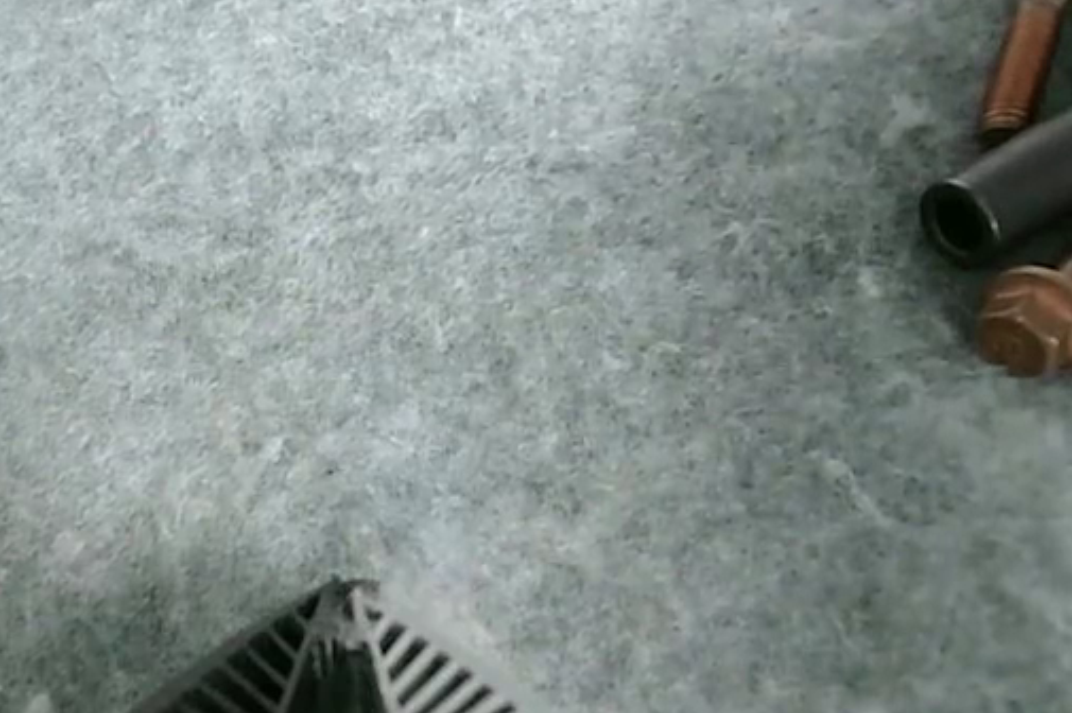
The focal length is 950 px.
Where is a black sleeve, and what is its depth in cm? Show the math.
Pixel: (1011, 198)
Edge pixels: (989, 153), (1035, 232)
Span in the image = √((1035 - 989)² + (232 - 153)²) = 91 px
Physical span ≈ 1.6 cm
Depth = focal length × physical span / span in the image = 950 × 1.6 / 91 = 16.7 cm
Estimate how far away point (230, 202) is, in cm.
20.6
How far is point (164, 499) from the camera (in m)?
0.184
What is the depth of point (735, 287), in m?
0.180
